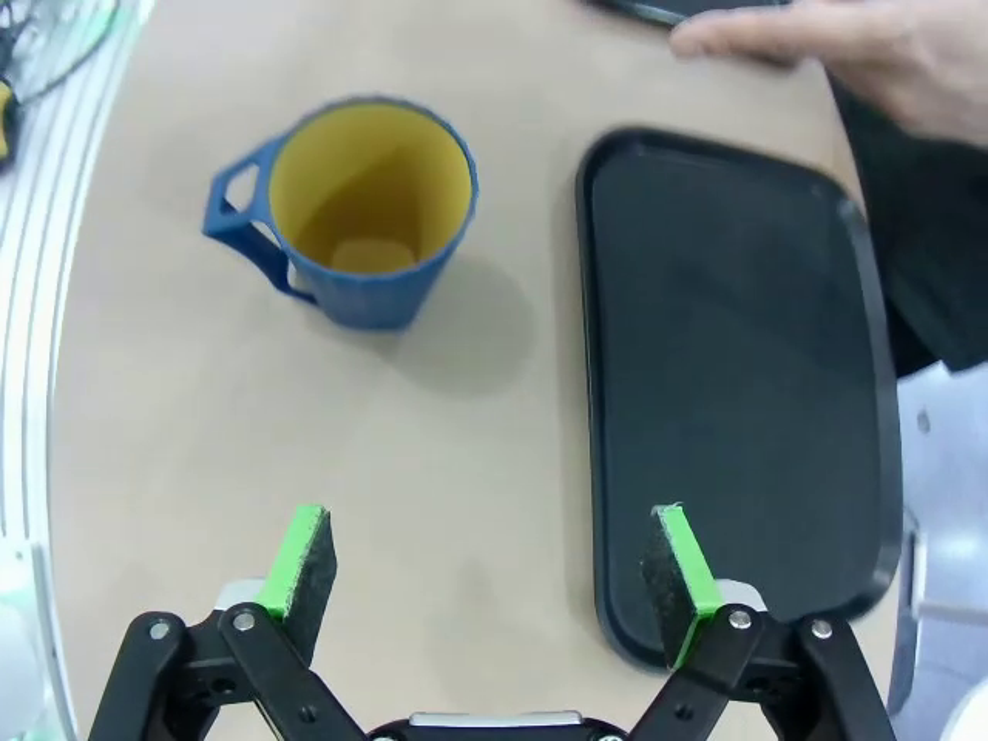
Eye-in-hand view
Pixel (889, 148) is 3.5 centimeters above the table.
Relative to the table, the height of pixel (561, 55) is 0.0 centimeters.
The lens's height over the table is 30.1 centimeters.
